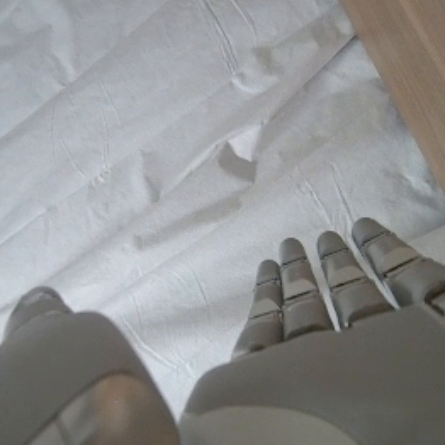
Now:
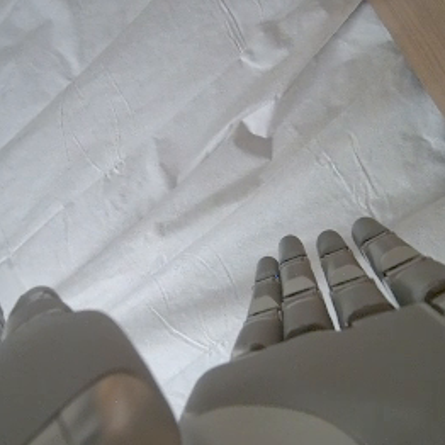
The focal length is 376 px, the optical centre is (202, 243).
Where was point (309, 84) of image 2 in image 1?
[297, 112]
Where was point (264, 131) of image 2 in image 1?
[248, 154]
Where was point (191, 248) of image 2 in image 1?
[167, 264]
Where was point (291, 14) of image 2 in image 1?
[284, 42]
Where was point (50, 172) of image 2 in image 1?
[35, 174]
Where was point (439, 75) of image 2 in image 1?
[420, 117]
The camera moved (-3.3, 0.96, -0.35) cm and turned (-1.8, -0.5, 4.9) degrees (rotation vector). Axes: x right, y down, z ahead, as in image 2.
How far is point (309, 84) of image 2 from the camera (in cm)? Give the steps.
Same point in image 1: (297, 112)
Lens distortion: small, but non-square pixels can throw off triangulation
Depth by eye ≈ 61.5 cm
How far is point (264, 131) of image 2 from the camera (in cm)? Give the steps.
Same point in image 1: (248, 154)
Lens distortion: small, but non-square pixels can throw off triangulation
Depth by eye ≈ 63.4 cm
